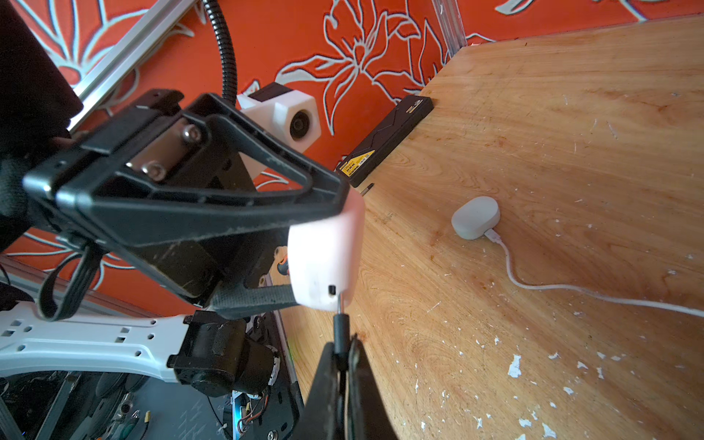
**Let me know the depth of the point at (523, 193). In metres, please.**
Approx. 0.326 metres.

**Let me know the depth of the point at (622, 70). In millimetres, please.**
Approx. 344 millimetres.

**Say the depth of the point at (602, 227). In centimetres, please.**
Approx. 25.6 centimetres.

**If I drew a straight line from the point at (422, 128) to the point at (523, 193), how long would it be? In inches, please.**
Approx. 10.7 inches.

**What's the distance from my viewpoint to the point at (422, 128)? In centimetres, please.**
Approx. 54.2 centimetres.

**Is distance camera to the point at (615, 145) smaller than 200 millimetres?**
No.

